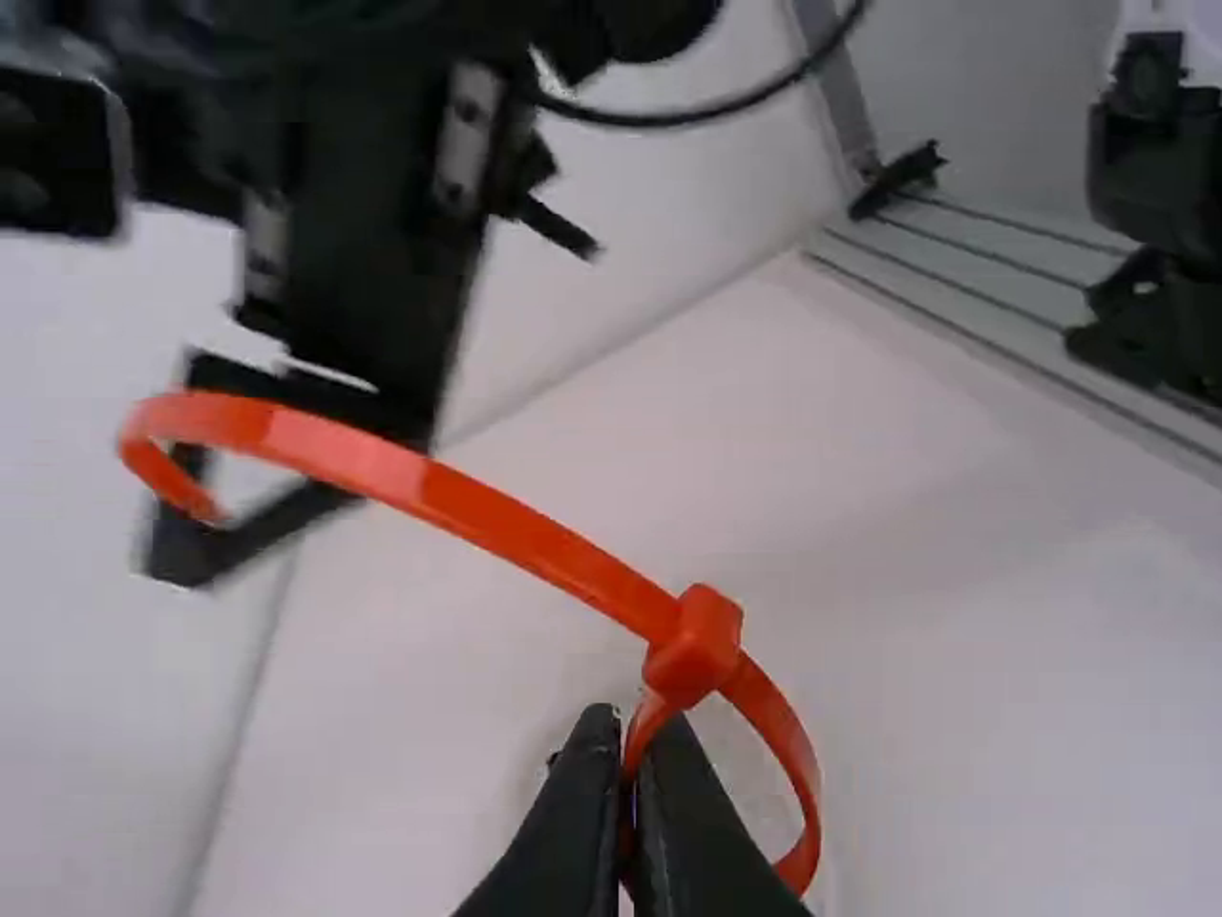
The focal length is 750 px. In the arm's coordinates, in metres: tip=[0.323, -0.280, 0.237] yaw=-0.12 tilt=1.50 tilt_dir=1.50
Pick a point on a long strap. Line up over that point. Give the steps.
Long strap: pixel (480, 526)
Spot straight below the gripper: below the image
Gap right in the image ≈ 0.007 m
Gap up in the image ≈ -0.006 m, ignoring height (the point only appears above the landing spot because of the viewpoint)
Image right, in the arm's axes = (cos(yaw), sin(yaw)) = (cos(-0.12), sin(-0.12)) = (0.993, -0.120)
Image up, in the arm's axes = (-sin(yaw), cos(yaw)) = (0.120, 0.993)
Move = gap right × image right + gap up × image up = 0.007 × (0.993, -0.120) + (-0.006) × (0.120, 0.993) = (0.006, -0.007) m
Target = tip + move = (0.323, -0.280) + (0.006, -0.007) = (0.329, -0.287) m
Distance to move = √(0.006² + (-0.007)²) = 0.009 m
Lined up before the move (within 0.02 m)? 0.009 < 0.02, so yes
